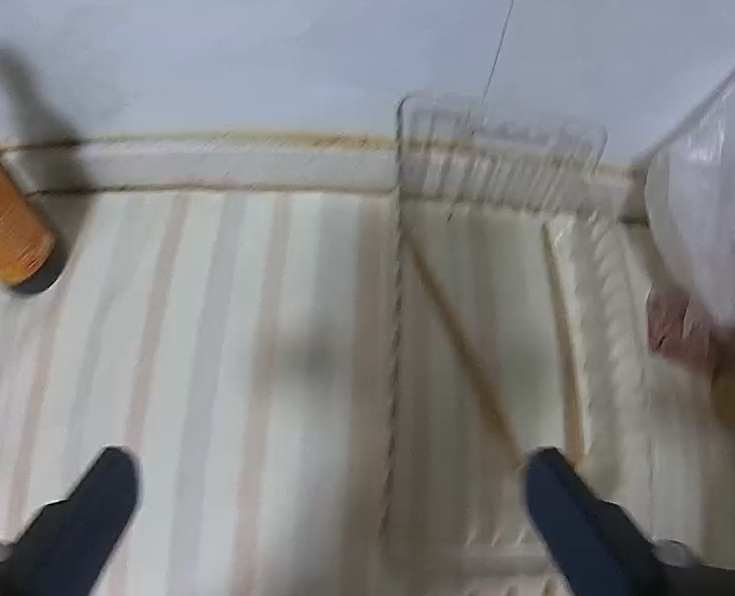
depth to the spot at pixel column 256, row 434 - 28.1 centimeters.
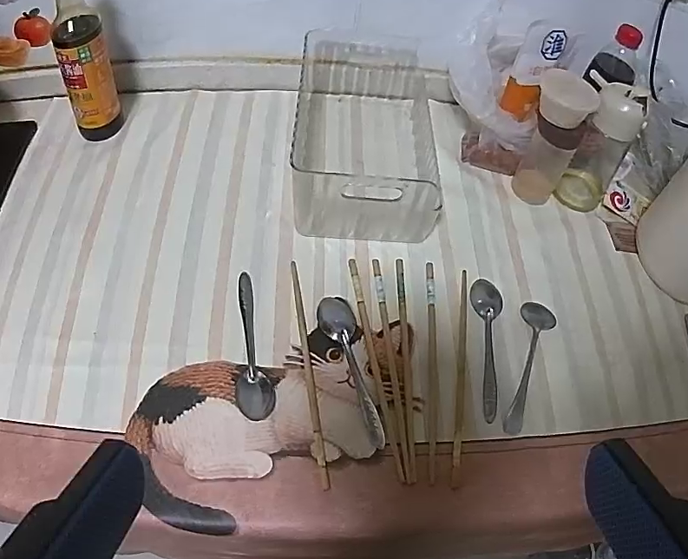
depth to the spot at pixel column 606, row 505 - 9.7 centimeters.
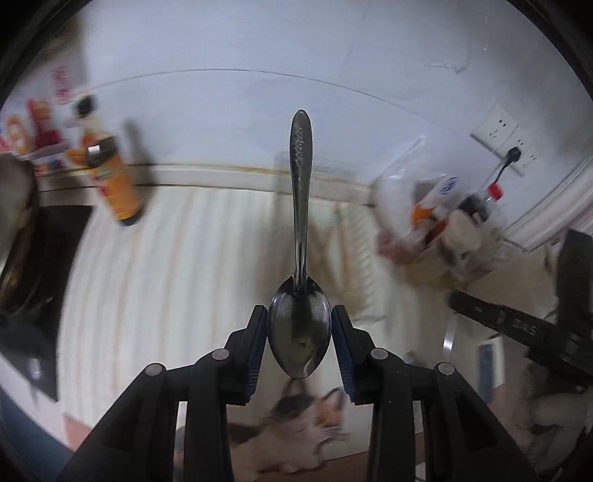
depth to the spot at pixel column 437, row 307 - 39.2 centimeters.
